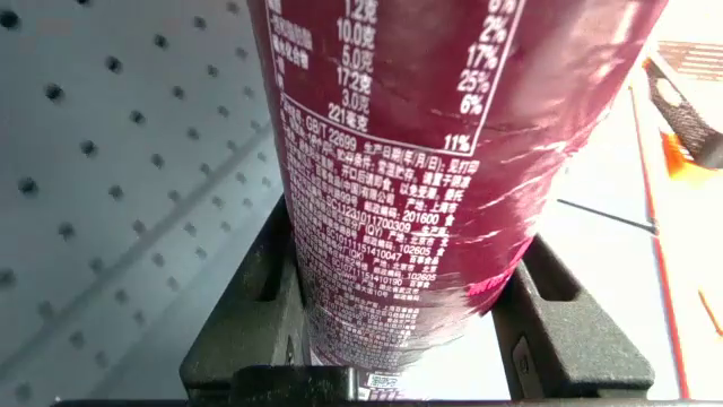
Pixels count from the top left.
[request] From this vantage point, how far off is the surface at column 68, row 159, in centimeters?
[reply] 14.1 cm
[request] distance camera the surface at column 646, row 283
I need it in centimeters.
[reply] 25.9 cm
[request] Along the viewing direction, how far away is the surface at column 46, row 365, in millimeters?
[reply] 158 mm
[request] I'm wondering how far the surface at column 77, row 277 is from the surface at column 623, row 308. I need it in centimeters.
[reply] 31.1 cm
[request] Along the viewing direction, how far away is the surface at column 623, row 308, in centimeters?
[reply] 24.2 cm
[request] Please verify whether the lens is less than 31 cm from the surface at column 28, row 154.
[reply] yes
